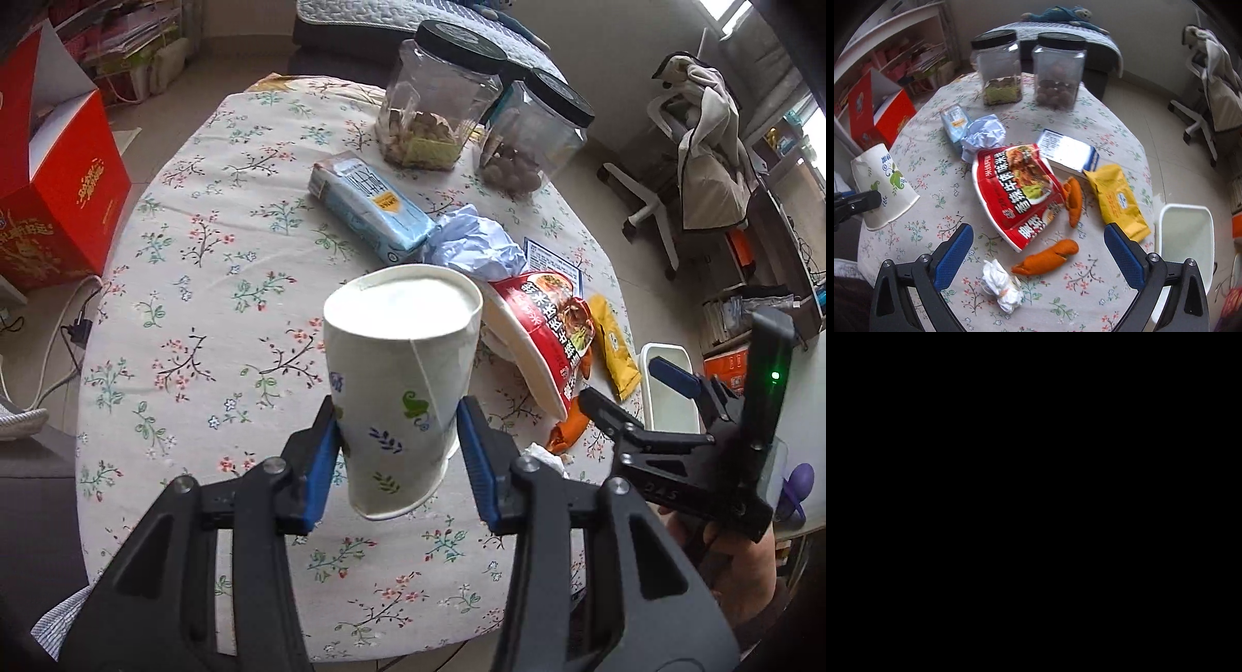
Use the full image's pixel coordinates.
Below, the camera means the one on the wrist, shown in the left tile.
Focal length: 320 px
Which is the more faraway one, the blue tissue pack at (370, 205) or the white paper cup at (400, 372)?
the blue tissue pack
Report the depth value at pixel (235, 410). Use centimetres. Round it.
20 cm
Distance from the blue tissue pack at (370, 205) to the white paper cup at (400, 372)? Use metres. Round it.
0.20 m
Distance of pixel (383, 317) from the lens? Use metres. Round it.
0.10 m
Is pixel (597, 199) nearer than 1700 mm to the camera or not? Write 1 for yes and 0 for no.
1
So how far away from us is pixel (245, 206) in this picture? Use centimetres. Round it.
26 cm
